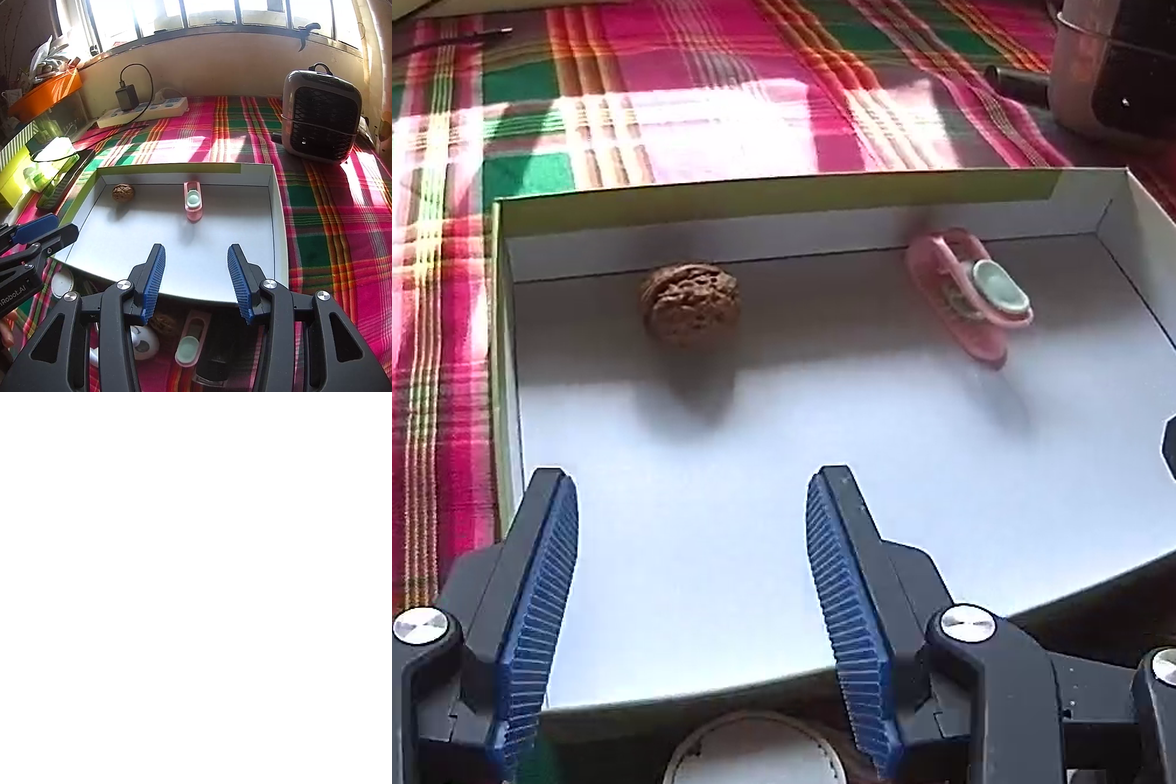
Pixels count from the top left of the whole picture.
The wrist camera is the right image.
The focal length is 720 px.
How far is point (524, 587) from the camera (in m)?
0.087
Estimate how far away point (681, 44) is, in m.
0.361
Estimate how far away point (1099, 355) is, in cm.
22.6
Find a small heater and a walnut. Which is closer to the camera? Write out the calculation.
Small heater: pixel (1158, 26), depth ~ 27.3 cm
Walnut: pixel (688, 303), depth ~ 20.1 cm
Compare the depths: 20.1 < 27.3
Closer to the camera: walnut
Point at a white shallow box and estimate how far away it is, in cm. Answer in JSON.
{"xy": [1135, 259], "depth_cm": 25.0}
